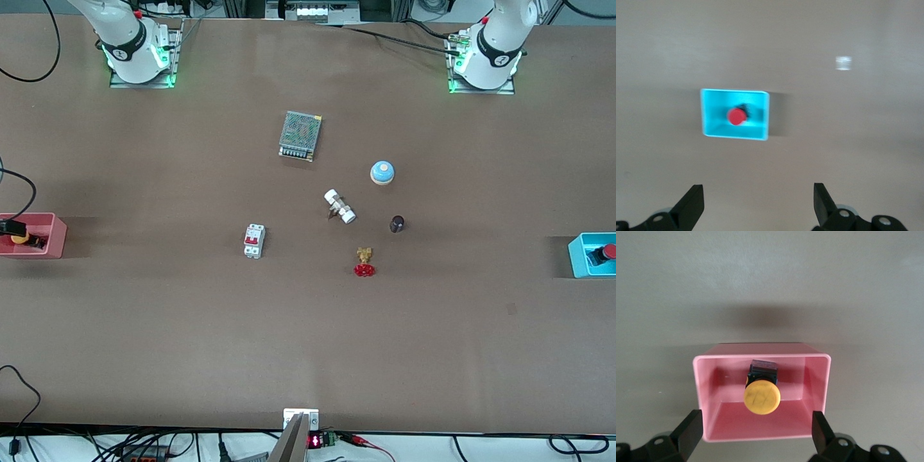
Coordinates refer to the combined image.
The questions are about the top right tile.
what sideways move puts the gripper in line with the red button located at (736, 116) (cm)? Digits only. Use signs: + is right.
-6.6
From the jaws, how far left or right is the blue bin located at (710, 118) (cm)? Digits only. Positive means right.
-13.6
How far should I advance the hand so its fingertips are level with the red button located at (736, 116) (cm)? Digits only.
24.1
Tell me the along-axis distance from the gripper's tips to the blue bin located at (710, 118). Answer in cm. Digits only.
28.1
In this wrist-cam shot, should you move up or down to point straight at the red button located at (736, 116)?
up
